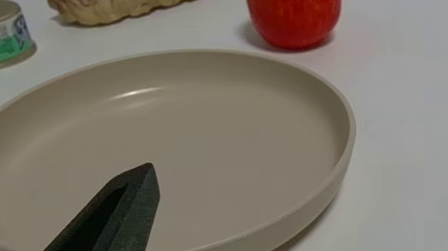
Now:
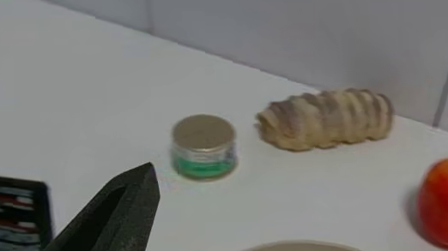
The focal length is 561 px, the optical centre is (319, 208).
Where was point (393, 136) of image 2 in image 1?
out of view
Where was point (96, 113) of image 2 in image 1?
out of view
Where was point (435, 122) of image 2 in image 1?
out of view
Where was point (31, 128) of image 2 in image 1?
out of view
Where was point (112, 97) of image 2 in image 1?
out of view
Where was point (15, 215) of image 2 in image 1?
out of view
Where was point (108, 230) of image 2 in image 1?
on the gripper
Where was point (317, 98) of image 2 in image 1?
out of view
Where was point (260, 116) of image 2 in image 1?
out of view
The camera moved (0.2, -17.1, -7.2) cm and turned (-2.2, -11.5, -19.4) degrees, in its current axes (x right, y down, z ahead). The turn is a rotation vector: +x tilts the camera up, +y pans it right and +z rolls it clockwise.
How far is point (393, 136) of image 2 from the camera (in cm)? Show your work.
In image 1: out of view, so can't triangulate
Depth ≈ 66.2 cm
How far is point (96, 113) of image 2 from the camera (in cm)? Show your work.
In image 1: out of view, so can't triangulate
Depth ≈ 62.4 cm
